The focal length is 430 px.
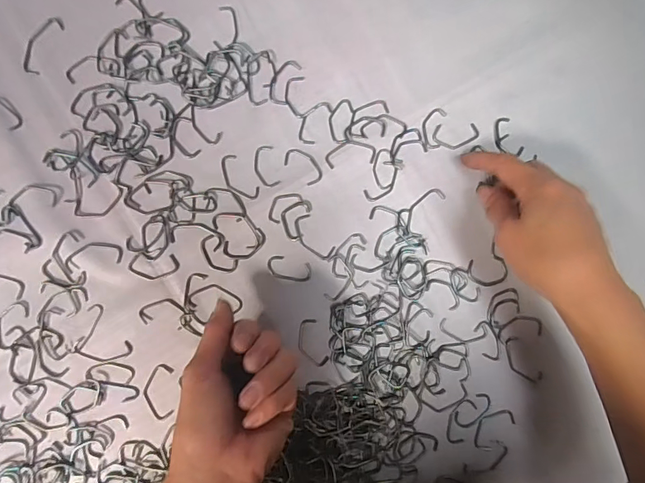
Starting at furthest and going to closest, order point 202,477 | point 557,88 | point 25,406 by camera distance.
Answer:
point 557,88 → point 25,406 → point 202,477

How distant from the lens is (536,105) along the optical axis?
362 mm

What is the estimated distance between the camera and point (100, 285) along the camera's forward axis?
13.21 inches

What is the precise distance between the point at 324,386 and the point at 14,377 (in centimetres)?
23.6

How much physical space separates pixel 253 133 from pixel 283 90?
0.04 m

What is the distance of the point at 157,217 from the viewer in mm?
338

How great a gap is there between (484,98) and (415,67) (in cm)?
6.5

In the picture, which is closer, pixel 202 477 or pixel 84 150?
pixel 202 477

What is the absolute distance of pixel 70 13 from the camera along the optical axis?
33.7 cm

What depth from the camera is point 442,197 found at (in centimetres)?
35.5

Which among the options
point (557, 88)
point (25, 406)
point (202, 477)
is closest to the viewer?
point (202, 477)

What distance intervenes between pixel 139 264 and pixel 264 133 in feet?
0.47

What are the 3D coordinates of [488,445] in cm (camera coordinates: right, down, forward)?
(13.7, 16.9, 35.1)

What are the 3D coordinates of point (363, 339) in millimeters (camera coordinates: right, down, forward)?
(33, 80, 347)

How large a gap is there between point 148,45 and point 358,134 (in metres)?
0.18

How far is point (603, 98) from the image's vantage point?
36.7cm

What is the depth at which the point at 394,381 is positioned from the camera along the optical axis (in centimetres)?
34.7

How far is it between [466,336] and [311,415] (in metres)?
0.14

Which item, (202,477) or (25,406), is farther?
(25,406)

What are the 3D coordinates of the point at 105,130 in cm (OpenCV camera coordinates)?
(-17.0, -8.7, 33.7)

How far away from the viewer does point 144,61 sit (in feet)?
1.11

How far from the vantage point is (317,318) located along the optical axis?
0.35 meters

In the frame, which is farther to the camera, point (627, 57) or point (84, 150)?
point (627, 57)
